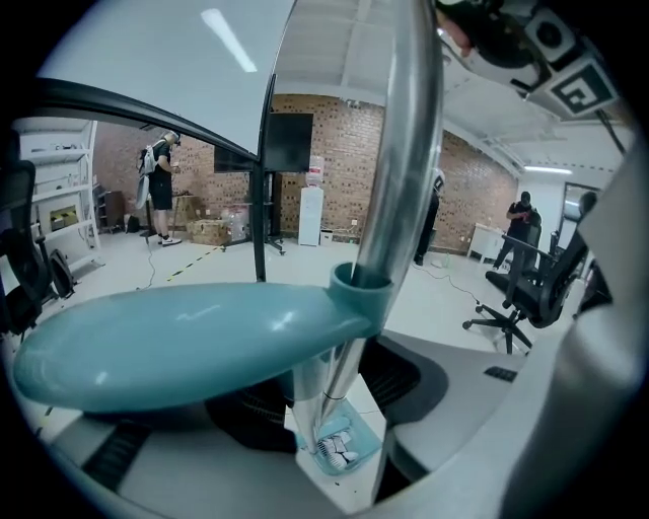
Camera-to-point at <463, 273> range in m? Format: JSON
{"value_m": 1.77}

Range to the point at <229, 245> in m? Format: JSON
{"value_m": 1.70}

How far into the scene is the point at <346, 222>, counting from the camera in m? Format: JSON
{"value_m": 2.40}

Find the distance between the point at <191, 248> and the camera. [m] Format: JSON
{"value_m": 1.61}

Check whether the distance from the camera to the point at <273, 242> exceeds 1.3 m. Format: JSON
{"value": true}

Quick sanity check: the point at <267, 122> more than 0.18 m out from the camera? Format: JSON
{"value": true}

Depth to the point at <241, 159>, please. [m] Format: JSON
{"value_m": 1.41}

